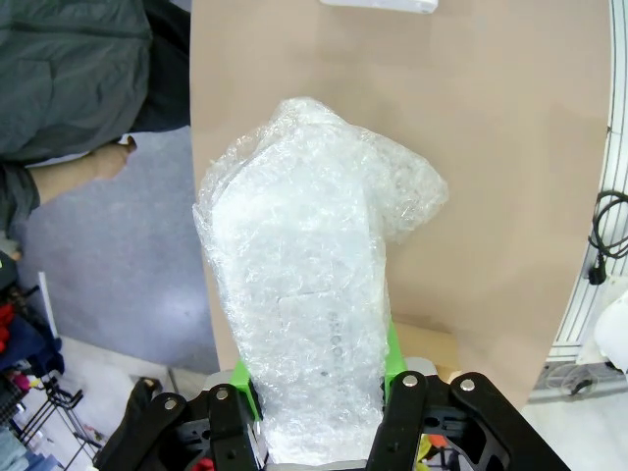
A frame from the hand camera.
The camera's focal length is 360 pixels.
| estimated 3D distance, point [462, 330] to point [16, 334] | 2.822 metres |
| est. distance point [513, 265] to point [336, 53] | 0.384 metres |
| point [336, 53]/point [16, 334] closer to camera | point [336, 53] |
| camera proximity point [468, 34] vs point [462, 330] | point [468, 34] |
